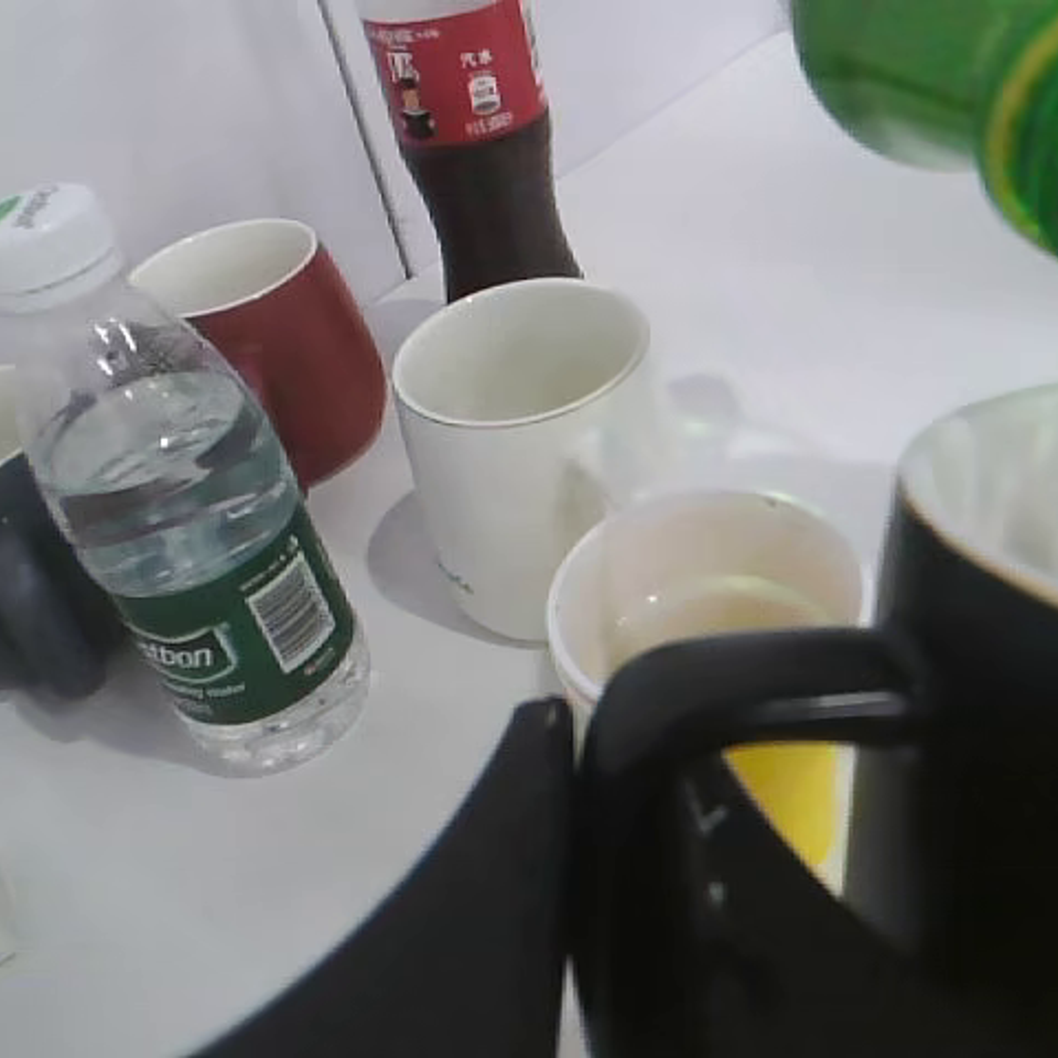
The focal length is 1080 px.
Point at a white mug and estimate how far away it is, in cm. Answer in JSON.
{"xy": [514, 441], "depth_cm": 31.0}
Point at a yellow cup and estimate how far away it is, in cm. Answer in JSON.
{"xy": [724, 596], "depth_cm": 28.4}
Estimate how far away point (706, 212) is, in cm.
58.1
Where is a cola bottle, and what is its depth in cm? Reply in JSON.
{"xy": [481, 133], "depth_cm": 41.0}
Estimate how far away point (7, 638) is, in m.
0.344
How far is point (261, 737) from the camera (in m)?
0.321
